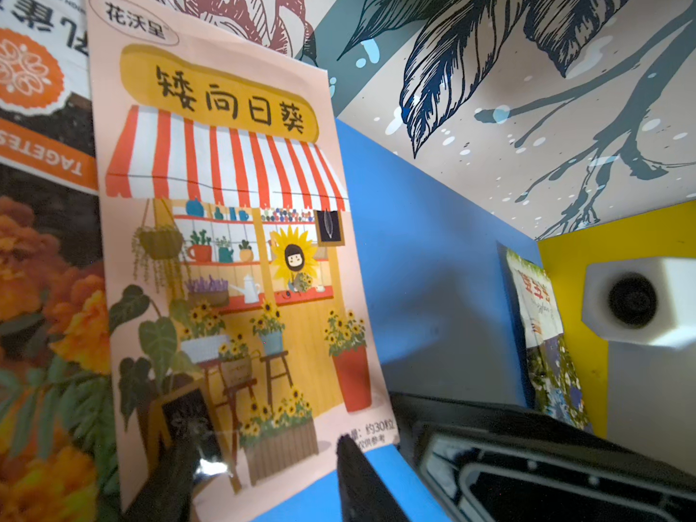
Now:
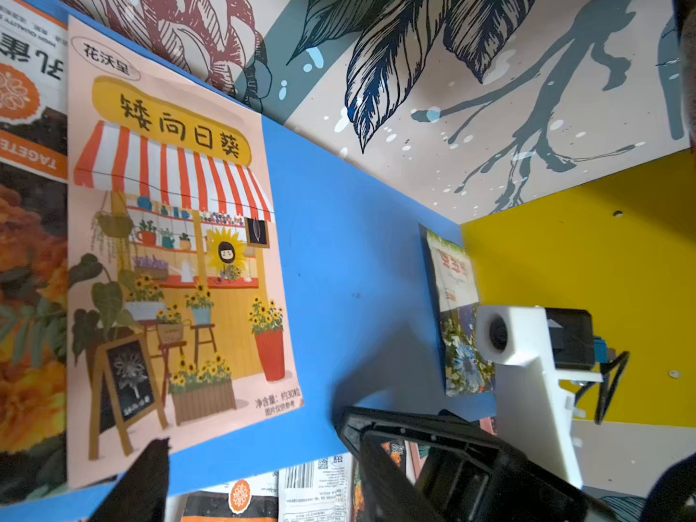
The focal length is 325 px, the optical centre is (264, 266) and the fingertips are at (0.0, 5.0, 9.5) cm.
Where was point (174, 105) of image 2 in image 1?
[222, 72]
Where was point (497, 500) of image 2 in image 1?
out of view
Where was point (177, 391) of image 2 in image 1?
[250, 443]
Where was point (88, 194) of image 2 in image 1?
[125, 206]
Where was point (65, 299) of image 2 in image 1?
[99, 351]
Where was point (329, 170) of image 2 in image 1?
[393, 170]
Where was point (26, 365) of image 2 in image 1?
[30, 456]
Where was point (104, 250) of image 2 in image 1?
[149, 278]
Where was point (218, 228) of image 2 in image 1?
[283, 228]
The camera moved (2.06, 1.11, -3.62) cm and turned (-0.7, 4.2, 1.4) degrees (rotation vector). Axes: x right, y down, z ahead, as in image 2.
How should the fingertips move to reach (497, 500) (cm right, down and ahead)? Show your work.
Match in image 1: out of view, so can't triangulate
Depth by eye ≈ 15.3 cm
Right of the camera ≈ 11.0 cm
Down from the camera ≈ 10.3 cm
From the fingertips = (right, down, depth) - fingertips = (11.0, 10.3, 15.3) - (0.0, 5.0, 9.5) = (11.0, 5.3, 5.8) cm
Between the fingers? no
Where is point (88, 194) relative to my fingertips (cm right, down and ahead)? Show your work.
Match in image 1: (125, 206)
Lens distortion: small, but non-square pixels can throw off triangulation
Depth by eye ≈ 13.3 cm
Right of the camera = (x - centre x) · depth / focal length = (88 - 264) · 13.3 / 325 = -7.2 cm
Down from the camera = (y - centre y) · depth / focal length = (194 - 266) · 13.3 / 325 = -2.9 cm
From the fingertips = (right, down, depth) - fingertips = (-7.2, -2.9, 13.3) - (0.0, 5.0, 9.5) = (-7.2, -7.9, 3.8) cm
Between the fingers? no
